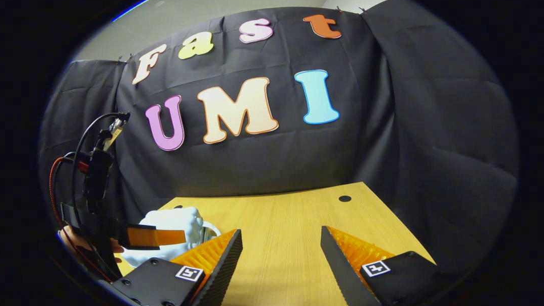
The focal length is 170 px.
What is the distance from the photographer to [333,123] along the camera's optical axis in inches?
27.55

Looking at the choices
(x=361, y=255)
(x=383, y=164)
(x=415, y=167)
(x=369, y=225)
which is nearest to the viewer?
(x=361, y=255)

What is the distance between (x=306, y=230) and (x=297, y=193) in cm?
28.7

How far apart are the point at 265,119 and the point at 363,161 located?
54.6 cm

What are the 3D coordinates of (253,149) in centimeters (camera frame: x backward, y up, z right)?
(-74.2, 1.9, -8.6)

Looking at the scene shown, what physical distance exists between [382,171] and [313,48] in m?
0.846

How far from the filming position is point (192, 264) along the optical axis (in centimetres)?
7.2

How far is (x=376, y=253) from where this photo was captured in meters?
0.074

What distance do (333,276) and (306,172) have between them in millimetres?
544

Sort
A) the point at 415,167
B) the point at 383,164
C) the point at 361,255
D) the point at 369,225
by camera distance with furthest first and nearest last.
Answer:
the point at 383,164
the point at 415,167
the point at 369,225
the point at 361,255

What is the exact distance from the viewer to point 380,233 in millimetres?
349

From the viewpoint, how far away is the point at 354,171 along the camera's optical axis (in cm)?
74.2

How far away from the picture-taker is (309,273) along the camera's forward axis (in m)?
0.281

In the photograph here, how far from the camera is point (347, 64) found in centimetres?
66.9

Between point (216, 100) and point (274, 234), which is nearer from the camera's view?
point (274, 234)

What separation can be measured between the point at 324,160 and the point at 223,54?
2.764 ft

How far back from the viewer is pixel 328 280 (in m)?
0.245

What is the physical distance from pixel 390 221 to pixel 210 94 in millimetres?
978

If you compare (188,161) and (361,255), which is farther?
(188,161)

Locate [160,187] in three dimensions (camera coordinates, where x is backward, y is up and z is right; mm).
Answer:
(-806, -229, -696)

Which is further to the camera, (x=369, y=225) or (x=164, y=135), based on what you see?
(x=164, y=135)

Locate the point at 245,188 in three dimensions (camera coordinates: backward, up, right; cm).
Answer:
(-78.6, -20.0, -13.6)

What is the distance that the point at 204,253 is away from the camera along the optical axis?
9.1cm
